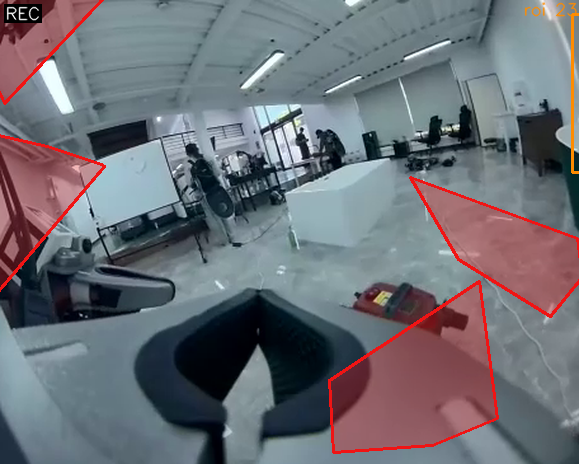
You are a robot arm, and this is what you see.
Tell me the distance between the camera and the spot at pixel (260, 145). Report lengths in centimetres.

Measured from the camera, the spot at pixel (260, 145) is 464 cm away.

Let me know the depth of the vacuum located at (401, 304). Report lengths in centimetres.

From where the picture was taken, the vacuum located at (401, 304) is about 56 cm away.

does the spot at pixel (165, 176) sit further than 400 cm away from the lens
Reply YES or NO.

NO.

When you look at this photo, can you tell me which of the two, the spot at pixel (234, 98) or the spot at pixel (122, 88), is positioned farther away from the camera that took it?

Measured from the camera, the farther of the spot at pixel (234, 98) and the spot at pixel (122, 88) is the spot at pixel (234, 98).

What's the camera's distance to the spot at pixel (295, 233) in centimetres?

The spot at pixel (295, 233) has a depth from the camera of 230 cm.

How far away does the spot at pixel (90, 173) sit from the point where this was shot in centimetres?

The distance from the camera to the spot at pixel (90, 173) comes out to 158 cm.

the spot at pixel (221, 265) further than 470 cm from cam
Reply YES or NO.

NO.

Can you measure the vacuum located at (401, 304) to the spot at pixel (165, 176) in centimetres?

The estimated distance from the spot at pixel (165, 176) to the vacuum located at (401, 304) is 263 cm.

